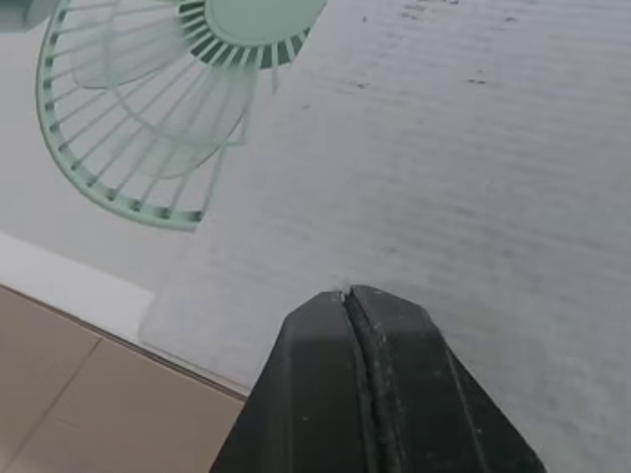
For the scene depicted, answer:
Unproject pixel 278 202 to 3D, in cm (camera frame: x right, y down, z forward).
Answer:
(-0.6, -0.5, 11.5)

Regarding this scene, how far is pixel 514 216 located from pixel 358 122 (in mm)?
30

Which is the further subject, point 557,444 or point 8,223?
point 8,223

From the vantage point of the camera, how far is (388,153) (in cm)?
11.3

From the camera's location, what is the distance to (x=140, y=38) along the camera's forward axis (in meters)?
0.147

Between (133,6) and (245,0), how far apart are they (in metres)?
0.028

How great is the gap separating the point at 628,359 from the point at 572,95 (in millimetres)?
40

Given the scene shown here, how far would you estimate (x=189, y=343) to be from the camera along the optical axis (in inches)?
4.22

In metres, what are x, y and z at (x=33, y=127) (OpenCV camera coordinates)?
(-0.057, -0.022, 0.146)

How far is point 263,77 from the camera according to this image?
0.129 metres

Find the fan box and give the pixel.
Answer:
[278, 53]

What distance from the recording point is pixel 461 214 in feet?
0.346

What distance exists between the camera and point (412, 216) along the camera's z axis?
4.23 inches

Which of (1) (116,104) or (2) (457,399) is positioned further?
(1) (116,104)

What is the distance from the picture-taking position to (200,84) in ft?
0.440

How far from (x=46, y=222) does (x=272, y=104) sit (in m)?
0.047

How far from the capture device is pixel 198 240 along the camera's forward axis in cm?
11.6
